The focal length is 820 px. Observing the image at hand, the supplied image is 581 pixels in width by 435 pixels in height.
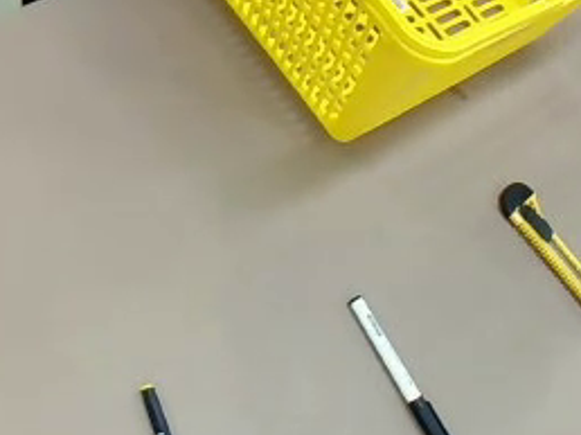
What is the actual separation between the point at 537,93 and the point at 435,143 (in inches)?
5.47

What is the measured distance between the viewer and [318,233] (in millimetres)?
620

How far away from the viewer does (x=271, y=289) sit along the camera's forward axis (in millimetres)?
591

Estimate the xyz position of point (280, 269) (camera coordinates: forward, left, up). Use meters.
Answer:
(0.599, 0.007, -0.038)

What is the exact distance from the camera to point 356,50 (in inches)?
21.19

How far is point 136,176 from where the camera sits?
0.596 meters

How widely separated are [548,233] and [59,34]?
0.436 meters

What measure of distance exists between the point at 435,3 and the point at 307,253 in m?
0.297

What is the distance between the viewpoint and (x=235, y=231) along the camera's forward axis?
0.601m

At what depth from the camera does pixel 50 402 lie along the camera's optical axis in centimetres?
51.2

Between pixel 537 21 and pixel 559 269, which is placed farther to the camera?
pixel 559 269

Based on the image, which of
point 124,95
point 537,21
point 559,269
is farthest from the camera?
point 559,269

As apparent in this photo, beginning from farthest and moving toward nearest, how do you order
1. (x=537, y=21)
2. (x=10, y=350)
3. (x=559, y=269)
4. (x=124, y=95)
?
(x=559, y=269) → (x=124, y=95) → (x=537, y=21) → (x=10, y=350)

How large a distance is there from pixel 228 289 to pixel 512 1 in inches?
16.62

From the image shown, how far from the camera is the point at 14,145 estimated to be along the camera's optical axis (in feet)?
1.896

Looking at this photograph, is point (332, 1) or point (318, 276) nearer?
point (332, 1)

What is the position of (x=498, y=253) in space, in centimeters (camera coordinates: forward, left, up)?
(66.3, -17.3, -2.9)

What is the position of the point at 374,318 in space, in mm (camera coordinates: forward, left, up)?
(606, -64, -75)

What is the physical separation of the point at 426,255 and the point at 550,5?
0.719 feet

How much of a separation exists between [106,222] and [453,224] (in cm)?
27.9

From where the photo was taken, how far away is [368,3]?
1.585 ft

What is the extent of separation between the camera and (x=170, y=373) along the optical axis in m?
0.544

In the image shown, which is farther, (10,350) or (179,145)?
(179,145)
